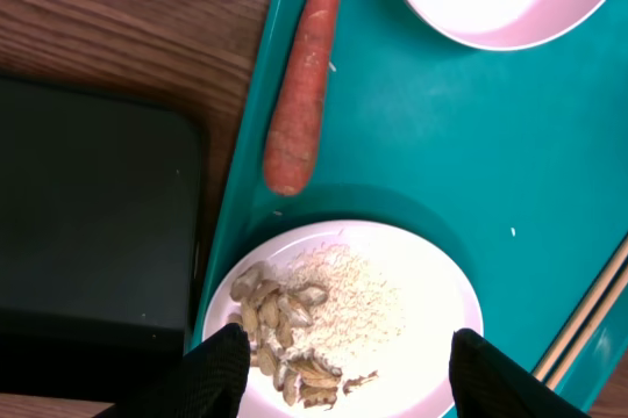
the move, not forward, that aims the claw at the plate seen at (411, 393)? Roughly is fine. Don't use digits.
Forty-six millimetres to the right; one hundred seventy-seven millimetres down.
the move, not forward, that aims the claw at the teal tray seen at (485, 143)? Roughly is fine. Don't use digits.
Eighty-four millimetres to the right; six millimetres up.
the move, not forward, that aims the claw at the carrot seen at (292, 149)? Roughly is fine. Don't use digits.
Thirty-one millimetres to the left; thirteen millimetres up.
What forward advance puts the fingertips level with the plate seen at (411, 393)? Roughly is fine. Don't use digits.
One hundred twenty-four millimetres.
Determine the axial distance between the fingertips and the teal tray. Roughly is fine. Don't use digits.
One hundred fifty-nine millimetres.
